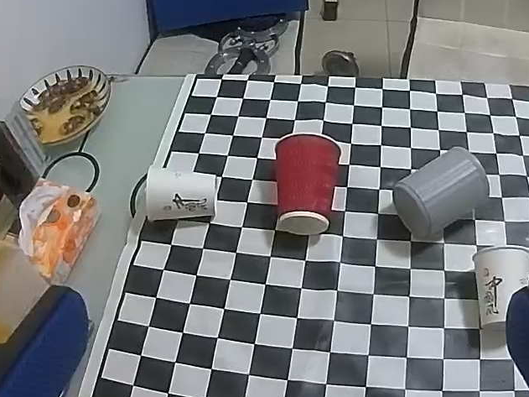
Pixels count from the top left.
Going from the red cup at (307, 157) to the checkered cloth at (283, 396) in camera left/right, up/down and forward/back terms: 2.8 cm left, 26.5 cm down and 13.1 cm back.
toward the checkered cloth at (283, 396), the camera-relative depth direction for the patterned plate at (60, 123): closer
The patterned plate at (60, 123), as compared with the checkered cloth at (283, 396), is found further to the left in the image.
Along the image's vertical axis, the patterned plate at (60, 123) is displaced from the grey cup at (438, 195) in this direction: up.
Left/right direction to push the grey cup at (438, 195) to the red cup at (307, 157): left.
